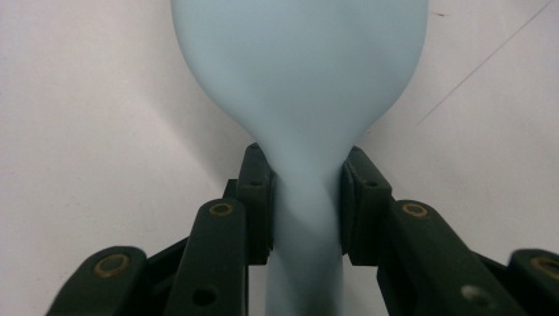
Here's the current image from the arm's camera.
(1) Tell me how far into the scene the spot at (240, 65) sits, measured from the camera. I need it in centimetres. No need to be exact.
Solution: 8 cm
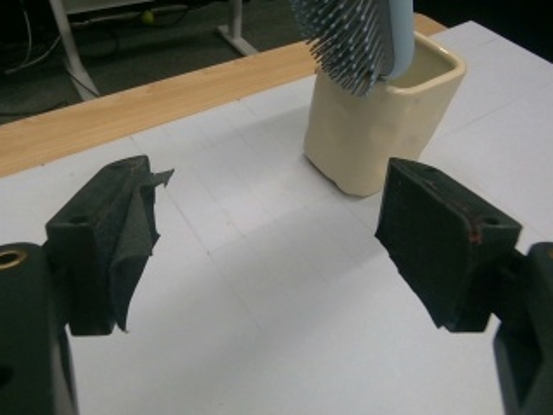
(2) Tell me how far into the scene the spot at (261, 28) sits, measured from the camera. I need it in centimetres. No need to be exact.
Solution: 195 cm
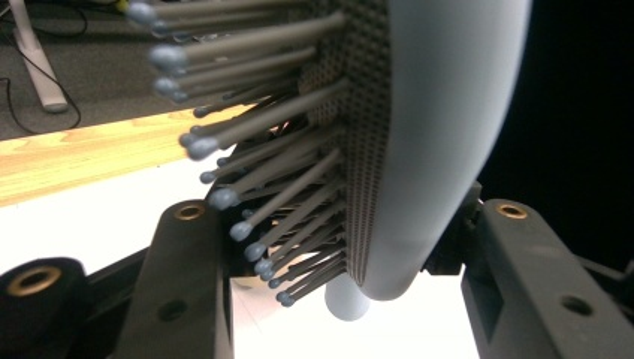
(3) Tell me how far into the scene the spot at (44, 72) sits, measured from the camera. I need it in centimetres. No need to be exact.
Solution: 119 cm
